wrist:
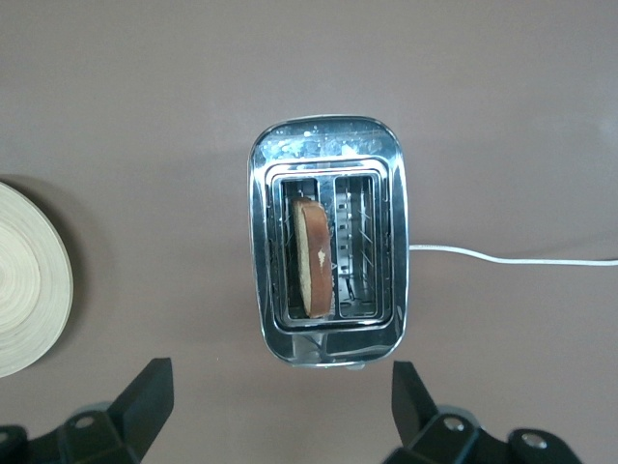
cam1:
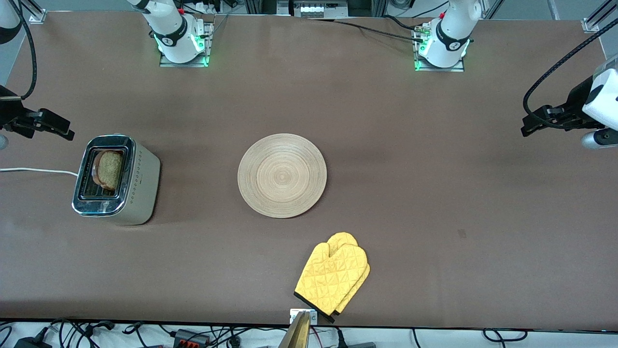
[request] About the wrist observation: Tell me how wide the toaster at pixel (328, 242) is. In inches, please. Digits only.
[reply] 6.0
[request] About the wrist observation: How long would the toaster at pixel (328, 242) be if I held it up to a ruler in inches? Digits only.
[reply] 9.7
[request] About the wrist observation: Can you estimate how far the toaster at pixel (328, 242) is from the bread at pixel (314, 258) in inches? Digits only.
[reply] 0.7
